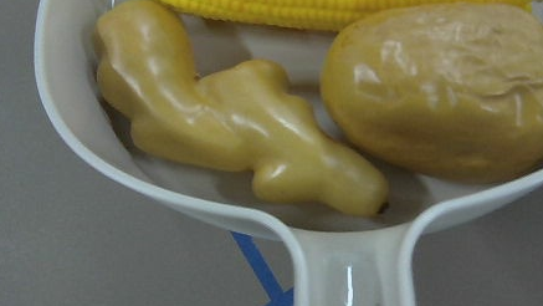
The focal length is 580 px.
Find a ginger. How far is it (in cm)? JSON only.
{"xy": [231, 120], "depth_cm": 18.5}
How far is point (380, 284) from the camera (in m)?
0.141
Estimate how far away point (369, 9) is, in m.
0.193
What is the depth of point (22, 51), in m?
0.430
